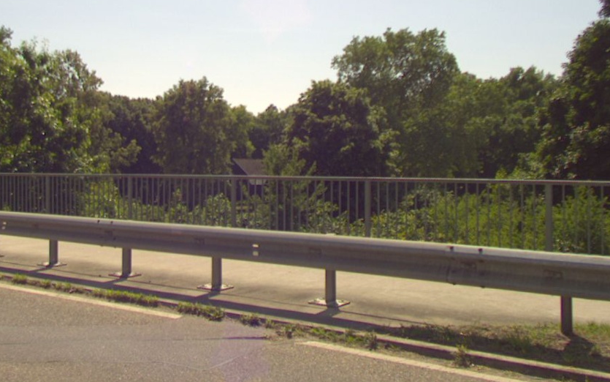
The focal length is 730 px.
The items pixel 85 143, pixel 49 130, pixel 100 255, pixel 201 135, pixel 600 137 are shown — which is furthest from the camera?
pixel 201 135

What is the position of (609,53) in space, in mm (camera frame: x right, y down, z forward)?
(13498, -6097, 35593)

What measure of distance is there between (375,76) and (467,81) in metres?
10.7

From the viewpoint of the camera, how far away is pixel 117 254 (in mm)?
9696

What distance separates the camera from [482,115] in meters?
76.6

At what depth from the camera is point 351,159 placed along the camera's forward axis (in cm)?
4494

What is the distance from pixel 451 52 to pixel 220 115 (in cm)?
2375

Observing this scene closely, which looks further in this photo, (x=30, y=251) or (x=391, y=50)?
(x=391, y=50)

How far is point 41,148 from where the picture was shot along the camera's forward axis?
76.8 feet

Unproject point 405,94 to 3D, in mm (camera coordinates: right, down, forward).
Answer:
(9649, -9353, 74963)

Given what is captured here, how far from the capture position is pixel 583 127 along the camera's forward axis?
109 feet

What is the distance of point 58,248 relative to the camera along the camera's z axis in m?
10.3

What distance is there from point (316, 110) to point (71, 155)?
2573 cm

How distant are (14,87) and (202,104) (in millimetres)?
45965

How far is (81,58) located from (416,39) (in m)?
34.6

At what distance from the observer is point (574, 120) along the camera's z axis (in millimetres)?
35367

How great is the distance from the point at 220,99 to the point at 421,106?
2052 centimetres

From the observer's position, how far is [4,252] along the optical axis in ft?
32.3

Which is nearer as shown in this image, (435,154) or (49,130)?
(49,130)

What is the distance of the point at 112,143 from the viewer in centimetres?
6628

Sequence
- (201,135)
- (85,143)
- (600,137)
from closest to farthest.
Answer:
(85,143) < (600,137) < (201,135)

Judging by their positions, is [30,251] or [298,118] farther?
[298,118]

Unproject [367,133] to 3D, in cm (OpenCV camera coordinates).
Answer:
(369, -348, 4650)
